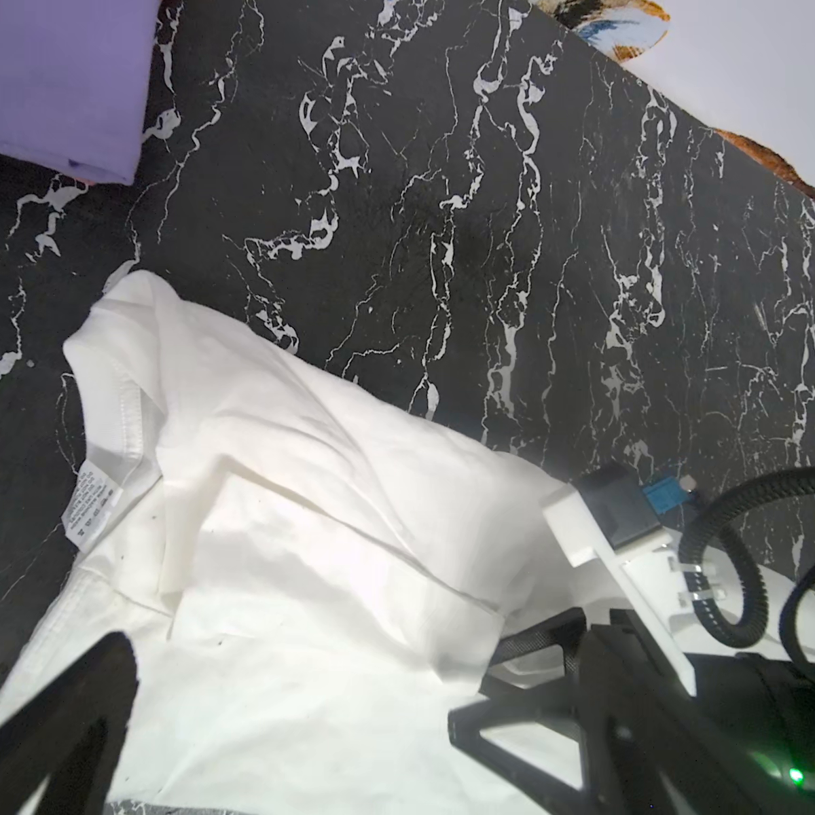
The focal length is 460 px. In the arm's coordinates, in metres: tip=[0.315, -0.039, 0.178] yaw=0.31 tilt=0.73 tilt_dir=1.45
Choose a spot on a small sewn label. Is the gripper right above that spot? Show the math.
Small sewn label: pixel (94, 499)
Going straight down, the gripper lands at: (256, 554)
Gap right in the image ≈ -0.076 m
Gap up in the image ≈ 0.028 m
Image right, in the arm's axes = (cos(yaw), sin(yaw)) = (cos(0.31), sin(0.31)) = (0.952, 0.305)
Image up, in the arm's axes = (-sin(yaw), cos(yaw)) = (-0.305, 0.952)
Move = gap right × image right + gap up × image up = -0.076 × (0.952, 0.305) + 0.028 × (-0.305, 0.952) = (-0.081, 0.003) m
Goal = tip + move = (0.315, -0.039) + (-0.081, 0.003) = (0.234, -0.036) m
Length of the move = √((-0.081)² + 0.003²) = 0.081 m
Lined up (within 0.02 m)? 0.081 ≥ 0.02, so no
